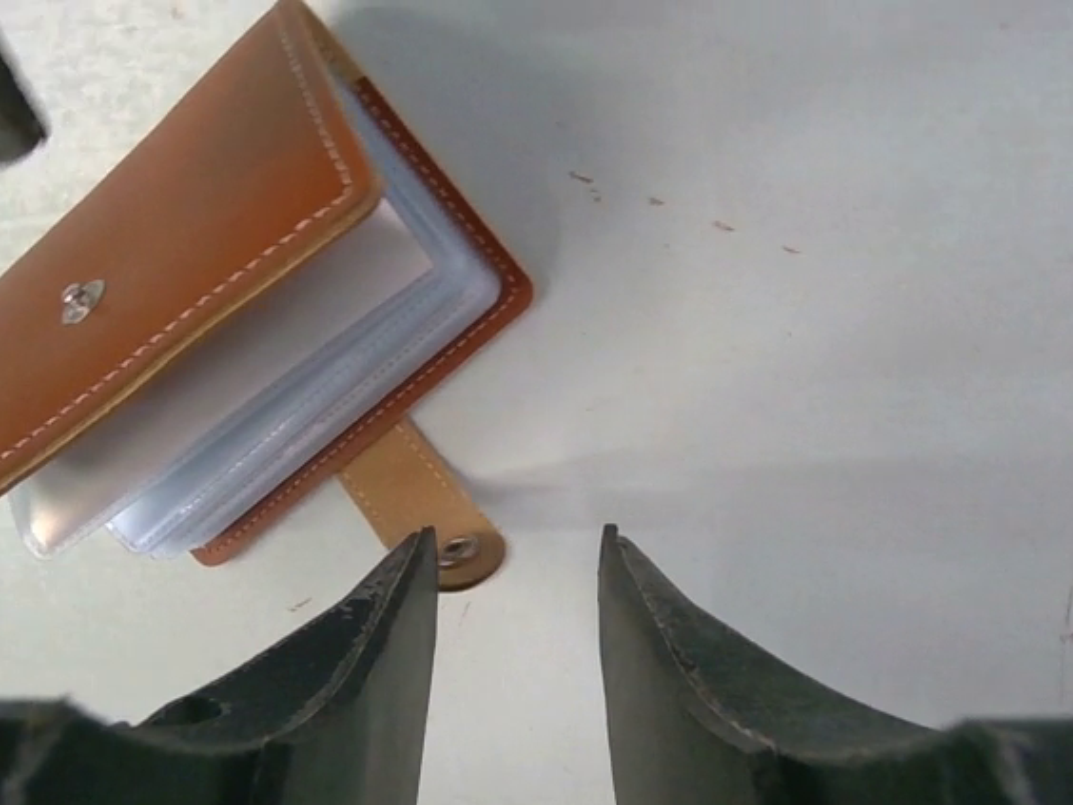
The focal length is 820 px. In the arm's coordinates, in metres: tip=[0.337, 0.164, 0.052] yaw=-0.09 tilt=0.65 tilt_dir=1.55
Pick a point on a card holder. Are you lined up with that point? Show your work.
Card holder: at (111, 372)
Spot straight below the gripper: (526, 485)
Gap right in the image ≈ -0.055 m
Gap up in the image ≈ 0.036 m
Image right, in the arm's axes = (cos(yaw), sin(yaw)) = (cos(-0.09), sin(-0.09)) = (0.996, -0.090)
Image up, in the arm's axes = (-sin(yaw), cos(yaw)) = (0.090, 0.996)
Move = gap right · image right + gap up · image up = -0.055 · (0.996, -0.090) + 0.036 · (0.090, 0.996) = (-0.052, 0.041) m
Target = tip + move = (0.337, 0.164) + (-0.052, 0.041) = (0.285, 0.205) m
Length of the move = √((-0.052)² + 0.041²) = 0.066 m
Lined up (within 0.02 m)? 0.066 ≥ 0.02, so no
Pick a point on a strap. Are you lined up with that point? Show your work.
Strap: at (402, 486)
Spot straight below the gripper: (526, 485)
Gap right in the image ≈ -0.028 m
Gap up in the image ≈ 0.000 m
Image right, in the arm's axes = (cos(yaw), sin(yaw)) = (cos(-0.09), sin(-0.09)) = (0.996, -0.090)
Image up, in the arm's axes = (-sin(yaw), cos(yaw)) = (0.090, 0.996)
Move = gap right · image right + gap up · image up = -0.028 · (0.996, -0.090) + 0.000 · (0.090, 0.996) = (-0.028, 0.003) m
Target = tip + move = (0.337, 0.164) + (-0.028, 0.003) = (0.309, 0.167) m
Length of the move = √((-0.028)² + 0.003²) = 0.028 m
Lined up (within 0.02 m)? 0.028 ≥ 0.02, so no
